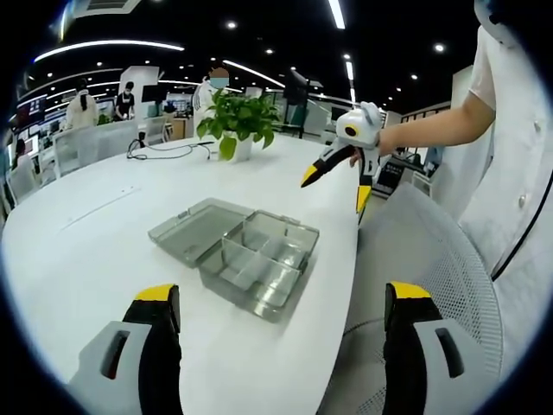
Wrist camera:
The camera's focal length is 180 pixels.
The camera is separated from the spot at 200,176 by 0.529 m.
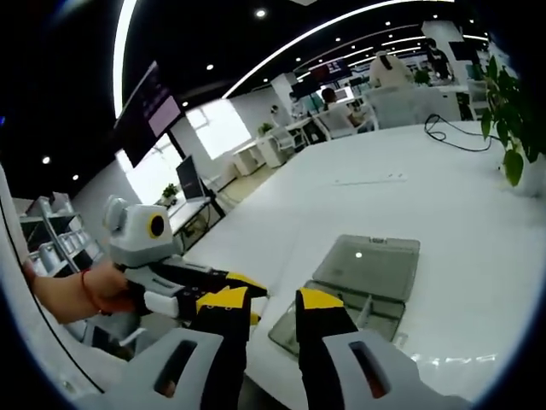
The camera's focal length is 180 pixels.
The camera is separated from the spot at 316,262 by 0.349 m.
